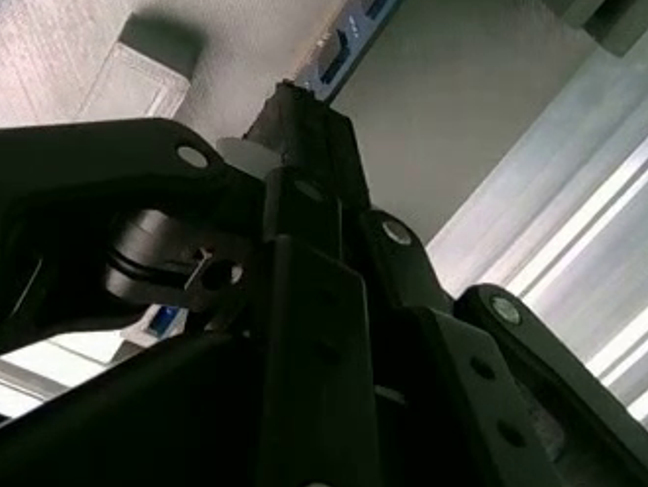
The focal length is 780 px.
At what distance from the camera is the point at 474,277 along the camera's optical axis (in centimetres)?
21.2

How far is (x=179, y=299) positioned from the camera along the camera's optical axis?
0.113m

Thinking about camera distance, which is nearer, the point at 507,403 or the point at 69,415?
the point at 69,415

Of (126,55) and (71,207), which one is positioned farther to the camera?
(126,55)

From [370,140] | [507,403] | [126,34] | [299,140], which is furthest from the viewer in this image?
[370,140]

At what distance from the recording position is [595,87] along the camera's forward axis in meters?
0.183

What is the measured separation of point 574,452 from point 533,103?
9.0cm

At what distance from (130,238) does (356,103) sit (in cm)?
8.2

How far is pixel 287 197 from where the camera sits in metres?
0.116

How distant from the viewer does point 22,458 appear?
64mm

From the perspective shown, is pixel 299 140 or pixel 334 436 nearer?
pixel 334 436

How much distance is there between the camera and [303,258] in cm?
10.1

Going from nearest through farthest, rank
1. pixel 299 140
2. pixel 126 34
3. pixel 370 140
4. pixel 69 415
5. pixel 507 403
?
pixel 69 415, pixel 507 403, pixel 299 140, pixel 126 34, pixel 370 140

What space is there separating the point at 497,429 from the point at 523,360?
31mm

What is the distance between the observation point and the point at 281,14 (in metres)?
0.162

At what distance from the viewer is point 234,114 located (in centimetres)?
17.5

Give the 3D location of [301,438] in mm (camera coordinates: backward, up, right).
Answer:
(-74, -18, -2)

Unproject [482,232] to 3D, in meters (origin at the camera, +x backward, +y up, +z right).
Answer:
(-0.204, 0.003, 0.040)

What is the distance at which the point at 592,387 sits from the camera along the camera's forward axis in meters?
0.119

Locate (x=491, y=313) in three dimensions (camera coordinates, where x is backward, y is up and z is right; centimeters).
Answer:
(-12.4, -1.1, 2.5)

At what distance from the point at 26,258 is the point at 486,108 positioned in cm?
11.7

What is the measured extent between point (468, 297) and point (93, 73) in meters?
0.095
